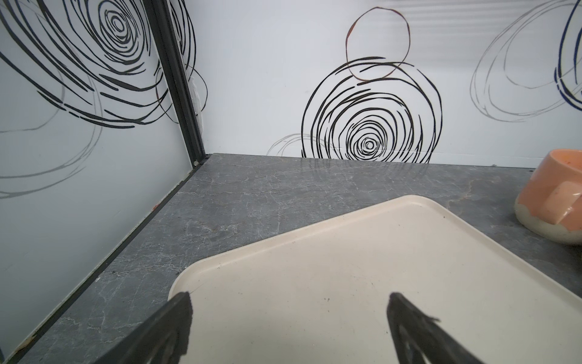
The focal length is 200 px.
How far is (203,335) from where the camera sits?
0.625 ft

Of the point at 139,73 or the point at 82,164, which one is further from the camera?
the point at 139,73

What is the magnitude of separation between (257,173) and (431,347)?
38.0cm

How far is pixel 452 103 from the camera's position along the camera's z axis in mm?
432

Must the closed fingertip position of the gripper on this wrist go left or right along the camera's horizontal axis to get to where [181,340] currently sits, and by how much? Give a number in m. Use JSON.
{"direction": "left", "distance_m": 0.045}

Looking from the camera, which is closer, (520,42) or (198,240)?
(198,240)

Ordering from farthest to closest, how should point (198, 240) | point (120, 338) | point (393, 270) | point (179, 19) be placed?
point (179, 19) > point (198, 240) > point (393, 270) > point (120, 338)

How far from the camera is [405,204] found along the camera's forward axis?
0.334 meters

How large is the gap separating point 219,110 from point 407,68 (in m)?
0.423

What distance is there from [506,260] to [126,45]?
2.052 feet

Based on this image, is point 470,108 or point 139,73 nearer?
point 139,73

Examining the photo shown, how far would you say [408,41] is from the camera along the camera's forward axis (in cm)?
39.3

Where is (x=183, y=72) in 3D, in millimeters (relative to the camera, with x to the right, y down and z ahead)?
(-233, -232, 449)

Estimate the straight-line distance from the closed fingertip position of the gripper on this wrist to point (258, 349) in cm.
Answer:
12.5

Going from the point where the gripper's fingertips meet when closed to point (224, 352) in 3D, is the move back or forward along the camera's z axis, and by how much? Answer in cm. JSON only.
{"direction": "forward", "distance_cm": 8.6}

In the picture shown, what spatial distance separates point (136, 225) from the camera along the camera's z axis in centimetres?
36.6

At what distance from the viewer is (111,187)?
0.323 metres

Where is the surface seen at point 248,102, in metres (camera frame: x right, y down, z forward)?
(-0.096, -0.183, 0.485)

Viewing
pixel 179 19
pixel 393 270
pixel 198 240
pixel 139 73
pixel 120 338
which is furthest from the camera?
pixel 179 19

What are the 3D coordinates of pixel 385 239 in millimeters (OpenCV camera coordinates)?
(131, 69, 277)

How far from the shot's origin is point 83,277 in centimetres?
28.4

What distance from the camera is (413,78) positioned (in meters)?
0.421

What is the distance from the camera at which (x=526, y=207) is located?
285 mm

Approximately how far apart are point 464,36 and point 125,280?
0.645 m

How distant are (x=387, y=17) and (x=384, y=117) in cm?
17.4

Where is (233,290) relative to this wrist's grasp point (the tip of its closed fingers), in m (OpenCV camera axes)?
(-0.060, 0.057, 0.130)

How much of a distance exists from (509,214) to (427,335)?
0.385 metres
